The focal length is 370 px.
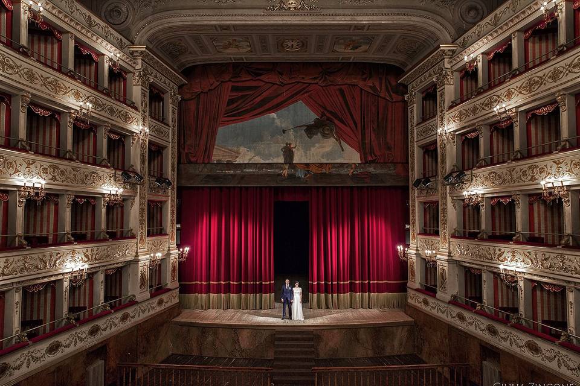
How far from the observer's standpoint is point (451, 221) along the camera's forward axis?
1220 centimetres

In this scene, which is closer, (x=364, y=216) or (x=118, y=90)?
(x=118, y=90)

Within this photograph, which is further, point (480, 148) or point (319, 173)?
point (319, 173)

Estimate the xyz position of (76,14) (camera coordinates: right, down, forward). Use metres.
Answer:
(-5.82, -4.88, 10.00)

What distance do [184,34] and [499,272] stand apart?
1294 centimetres

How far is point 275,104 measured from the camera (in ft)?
52.2

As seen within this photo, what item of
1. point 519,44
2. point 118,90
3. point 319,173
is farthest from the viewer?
point 319,173

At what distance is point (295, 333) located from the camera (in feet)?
42.5

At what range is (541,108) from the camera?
921cm

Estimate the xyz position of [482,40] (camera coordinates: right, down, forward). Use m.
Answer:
(5.74, -4.57, 10.95)

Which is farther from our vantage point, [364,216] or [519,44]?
[364,216]

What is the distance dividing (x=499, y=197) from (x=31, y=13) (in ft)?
42.6

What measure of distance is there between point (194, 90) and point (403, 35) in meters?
8.70

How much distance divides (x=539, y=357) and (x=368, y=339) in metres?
5.94

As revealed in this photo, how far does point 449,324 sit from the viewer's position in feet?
38.3

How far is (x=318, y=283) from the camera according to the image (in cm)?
1573

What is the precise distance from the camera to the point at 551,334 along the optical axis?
28.5ft

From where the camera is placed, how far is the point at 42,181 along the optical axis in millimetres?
8758

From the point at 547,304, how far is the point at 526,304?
0.45 metres

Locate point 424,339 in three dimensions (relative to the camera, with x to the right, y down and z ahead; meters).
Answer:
(4.78, 5.23, 13.04)

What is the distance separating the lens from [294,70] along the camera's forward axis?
15977 mm

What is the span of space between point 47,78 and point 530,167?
39.7ft

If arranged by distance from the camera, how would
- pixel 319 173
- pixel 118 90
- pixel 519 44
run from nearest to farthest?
pixel 519 44, pixel 118 90, pixel 319 173
